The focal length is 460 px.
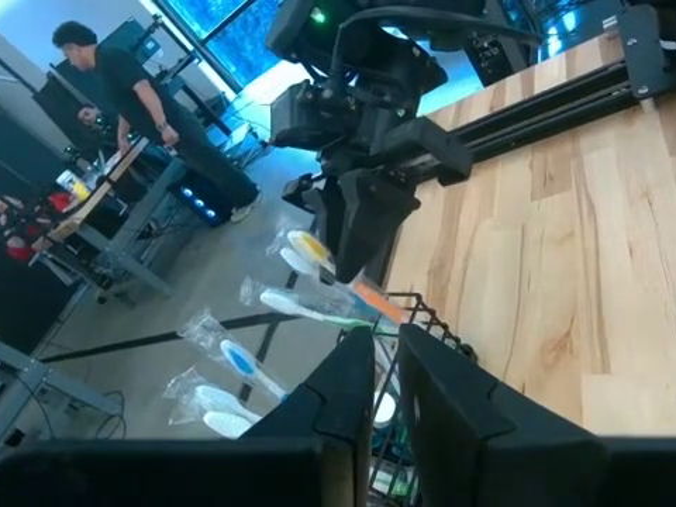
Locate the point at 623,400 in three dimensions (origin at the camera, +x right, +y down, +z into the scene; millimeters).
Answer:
(203, 105, 317)

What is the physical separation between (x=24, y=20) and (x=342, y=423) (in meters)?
4.843

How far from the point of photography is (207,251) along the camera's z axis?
11.393ft

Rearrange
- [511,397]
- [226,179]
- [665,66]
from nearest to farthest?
1. [511,397]
2. [665,66]
3. [226,179]

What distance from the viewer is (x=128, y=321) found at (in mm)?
3553

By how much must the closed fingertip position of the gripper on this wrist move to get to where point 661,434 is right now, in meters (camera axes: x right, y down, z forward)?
(0.199, 0.098, 0.181)

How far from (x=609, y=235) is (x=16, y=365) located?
2.937 metres

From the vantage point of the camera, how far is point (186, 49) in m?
4.499

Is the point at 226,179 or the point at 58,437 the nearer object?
the point at 58,437

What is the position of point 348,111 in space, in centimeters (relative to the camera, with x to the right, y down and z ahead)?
(0.7, -9.8, 31.7)

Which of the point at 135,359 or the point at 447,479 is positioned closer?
the point at 447,479

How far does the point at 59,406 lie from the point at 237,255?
1.412 meters

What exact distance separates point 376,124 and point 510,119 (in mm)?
357

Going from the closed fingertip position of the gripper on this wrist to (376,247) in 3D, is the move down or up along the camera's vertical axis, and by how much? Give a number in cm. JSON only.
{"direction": "up", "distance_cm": 2.5}

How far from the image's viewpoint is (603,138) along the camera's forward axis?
49.3 centimetres

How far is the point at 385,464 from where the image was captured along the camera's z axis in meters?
0.385

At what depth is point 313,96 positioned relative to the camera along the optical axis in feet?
1.007

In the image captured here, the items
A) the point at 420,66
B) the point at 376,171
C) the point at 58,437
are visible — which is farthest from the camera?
the point at 58,437

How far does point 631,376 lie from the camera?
12.73 inches

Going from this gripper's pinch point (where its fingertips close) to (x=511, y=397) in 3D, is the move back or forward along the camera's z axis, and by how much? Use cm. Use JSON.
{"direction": "back", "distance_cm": 4.0}

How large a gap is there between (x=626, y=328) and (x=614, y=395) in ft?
0.183

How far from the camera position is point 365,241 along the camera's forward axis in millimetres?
325

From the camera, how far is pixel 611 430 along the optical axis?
0.309 m

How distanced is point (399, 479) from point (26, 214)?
3.645 meters

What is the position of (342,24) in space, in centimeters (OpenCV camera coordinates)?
(0.4, -16.0, 32.0)

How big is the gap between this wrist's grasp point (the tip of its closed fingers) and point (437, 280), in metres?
0.417

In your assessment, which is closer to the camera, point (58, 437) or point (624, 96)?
point (624, 96)
